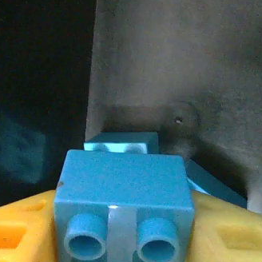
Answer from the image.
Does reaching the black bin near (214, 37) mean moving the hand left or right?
Right.

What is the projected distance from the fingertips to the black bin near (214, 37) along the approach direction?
6.6 cm.

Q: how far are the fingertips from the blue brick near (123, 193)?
2.3 cm.

